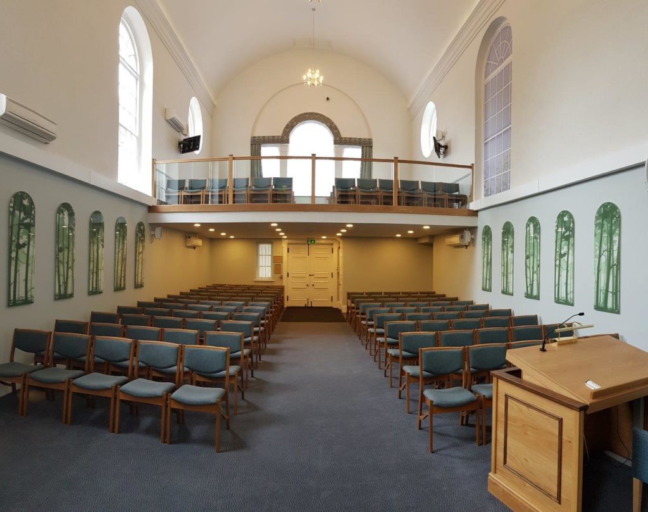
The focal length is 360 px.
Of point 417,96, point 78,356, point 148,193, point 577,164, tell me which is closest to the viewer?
point 78,356

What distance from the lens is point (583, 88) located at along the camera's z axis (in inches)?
211

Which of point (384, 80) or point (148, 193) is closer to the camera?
point (148, 193)

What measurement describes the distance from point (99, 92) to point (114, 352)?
4935 millimetres

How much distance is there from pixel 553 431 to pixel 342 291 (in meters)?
10.5

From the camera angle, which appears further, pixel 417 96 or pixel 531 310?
pixel 417 96

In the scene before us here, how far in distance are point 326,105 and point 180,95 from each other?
5.80m

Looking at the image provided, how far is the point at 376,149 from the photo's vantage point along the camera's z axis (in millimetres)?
14047

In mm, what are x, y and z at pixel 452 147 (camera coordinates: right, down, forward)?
(3506, -2978, 9984)

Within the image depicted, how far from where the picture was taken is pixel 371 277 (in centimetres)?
1248

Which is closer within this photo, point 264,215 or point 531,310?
point 531,310

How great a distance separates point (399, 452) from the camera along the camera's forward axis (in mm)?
3102

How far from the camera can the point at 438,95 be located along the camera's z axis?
11.1 m

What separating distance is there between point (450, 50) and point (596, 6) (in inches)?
202

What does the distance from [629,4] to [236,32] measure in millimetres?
9985

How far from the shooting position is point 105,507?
2.33m

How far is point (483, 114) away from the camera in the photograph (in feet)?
28.6

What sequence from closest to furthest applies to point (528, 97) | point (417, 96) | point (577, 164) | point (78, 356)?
point (78, 356) < point (577, 164) < point (528, 97) < point (417, 96)

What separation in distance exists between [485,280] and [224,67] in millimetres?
10905

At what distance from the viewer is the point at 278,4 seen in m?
10.7

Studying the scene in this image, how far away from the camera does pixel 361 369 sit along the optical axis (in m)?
5.62

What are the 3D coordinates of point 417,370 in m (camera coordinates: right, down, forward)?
(1.02, 1.25, 3.98)

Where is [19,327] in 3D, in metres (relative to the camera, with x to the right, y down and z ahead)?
(-3.87, 0.91, 4.64)
